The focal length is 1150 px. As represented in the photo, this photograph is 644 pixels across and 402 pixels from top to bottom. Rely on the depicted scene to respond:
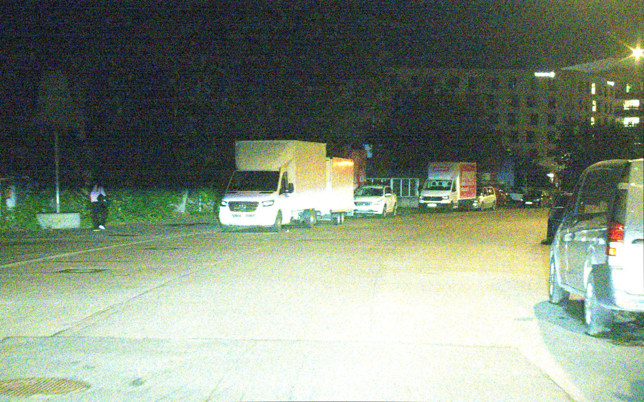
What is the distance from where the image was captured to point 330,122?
2201 inches

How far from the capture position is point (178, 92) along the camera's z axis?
145ft

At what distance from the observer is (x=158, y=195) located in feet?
143

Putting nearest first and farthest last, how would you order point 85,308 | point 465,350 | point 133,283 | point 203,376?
point 203,376, point 465,350, point 85,308, point 133,283

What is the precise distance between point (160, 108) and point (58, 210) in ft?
28.7

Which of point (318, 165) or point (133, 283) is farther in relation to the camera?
point (318, 165)

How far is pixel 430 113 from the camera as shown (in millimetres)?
79992

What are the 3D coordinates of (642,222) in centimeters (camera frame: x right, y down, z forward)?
(320, 26, 1140)

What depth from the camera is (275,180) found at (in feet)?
129

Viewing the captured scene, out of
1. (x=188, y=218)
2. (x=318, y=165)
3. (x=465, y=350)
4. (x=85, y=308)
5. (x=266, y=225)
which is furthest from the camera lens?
(x=188, y=218)

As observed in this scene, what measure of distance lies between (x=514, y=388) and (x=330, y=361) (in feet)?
6.12

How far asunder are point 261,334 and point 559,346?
3.18 m

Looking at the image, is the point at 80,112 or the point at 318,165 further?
the point at 318,165

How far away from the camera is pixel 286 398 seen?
28.3ft

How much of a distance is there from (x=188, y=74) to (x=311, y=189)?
6449 mm

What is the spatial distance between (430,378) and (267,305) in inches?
239

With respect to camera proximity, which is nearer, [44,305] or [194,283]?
[44,305]

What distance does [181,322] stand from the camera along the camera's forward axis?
44.2 ft

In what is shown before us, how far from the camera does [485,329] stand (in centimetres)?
1331

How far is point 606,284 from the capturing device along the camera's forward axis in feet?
38.1

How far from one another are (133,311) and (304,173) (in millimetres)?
25527

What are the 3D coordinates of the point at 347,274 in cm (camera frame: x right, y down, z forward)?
(52, 143, 2134)

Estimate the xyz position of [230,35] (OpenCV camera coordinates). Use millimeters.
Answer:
(-3697, -6672, 47593)
